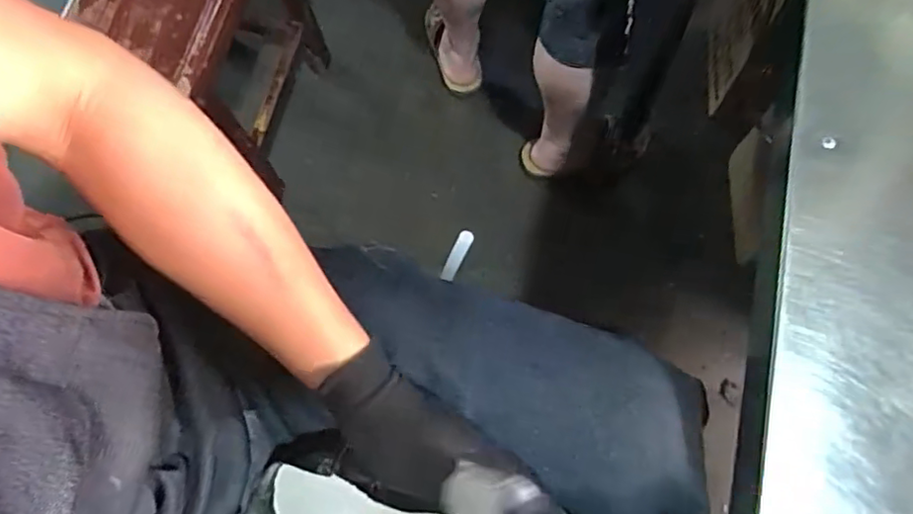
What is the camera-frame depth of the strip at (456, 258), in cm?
49.0
